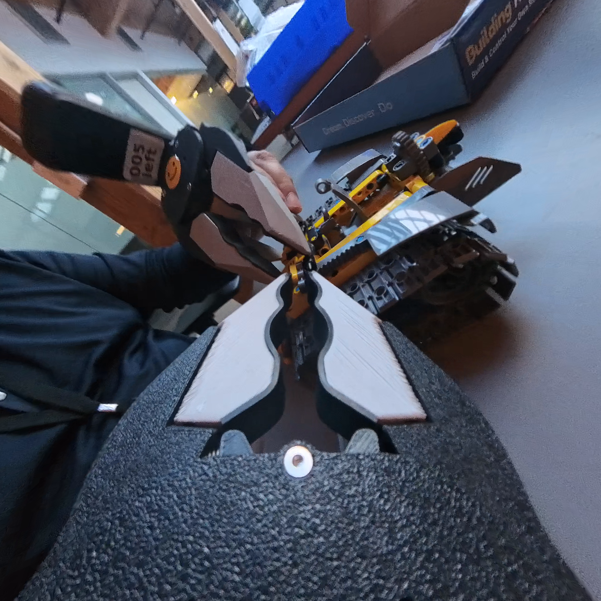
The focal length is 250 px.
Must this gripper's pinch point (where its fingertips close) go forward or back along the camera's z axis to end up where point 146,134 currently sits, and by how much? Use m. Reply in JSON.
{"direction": "forward", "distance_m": 0.035}

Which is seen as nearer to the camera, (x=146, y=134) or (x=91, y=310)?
(x=146, y=134)

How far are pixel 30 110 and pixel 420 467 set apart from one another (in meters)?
0.238

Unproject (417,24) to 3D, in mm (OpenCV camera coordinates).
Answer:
(188, -444, 405)

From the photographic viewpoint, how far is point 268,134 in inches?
26.92

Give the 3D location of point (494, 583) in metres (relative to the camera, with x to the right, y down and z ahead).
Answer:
(0.029, 0.042, 0.038)

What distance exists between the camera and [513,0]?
0.729ft

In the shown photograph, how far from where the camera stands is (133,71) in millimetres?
3867

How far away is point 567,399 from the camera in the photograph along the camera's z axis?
98 millimetres

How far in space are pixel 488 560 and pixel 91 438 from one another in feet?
1.119

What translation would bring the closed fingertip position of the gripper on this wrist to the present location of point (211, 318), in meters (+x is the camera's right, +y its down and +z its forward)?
(-0.191, 0.053, 0.388)

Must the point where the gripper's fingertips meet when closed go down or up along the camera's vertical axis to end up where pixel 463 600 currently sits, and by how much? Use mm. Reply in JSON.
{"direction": "down", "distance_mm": 57}

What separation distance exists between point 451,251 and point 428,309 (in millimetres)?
31

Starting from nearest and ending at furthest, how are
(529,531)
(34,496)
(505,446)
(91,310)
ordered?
(529,531) → (505,446) → (34,496) → (91,310)

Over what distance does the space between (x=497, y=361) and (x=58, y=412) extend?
0.377m

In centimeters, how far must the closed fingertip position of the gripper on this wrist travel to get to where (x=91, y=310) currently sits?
34.2

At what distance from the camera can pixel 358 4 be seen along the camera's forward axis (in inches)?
17.84

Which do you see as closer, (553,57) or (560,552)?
(560,552)

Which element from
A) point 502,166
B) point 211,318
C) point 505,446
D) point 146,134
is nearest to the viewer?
point 505,446

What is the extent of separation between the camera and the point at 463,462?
0.182ft

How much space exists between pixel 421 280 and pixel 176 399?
0.346 ft

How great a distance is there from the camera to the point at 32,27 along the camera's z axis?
9.100 ft

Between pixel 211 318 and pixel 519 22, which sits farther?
pixel 211 318

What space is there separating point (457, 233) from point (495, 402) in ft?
0.253

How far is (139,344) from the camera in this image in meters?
0.354

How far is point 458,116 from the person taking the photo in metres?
0.250

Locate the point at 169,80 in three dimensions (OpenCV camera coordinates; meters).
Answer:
(-2.580, -4.327, 4.955)
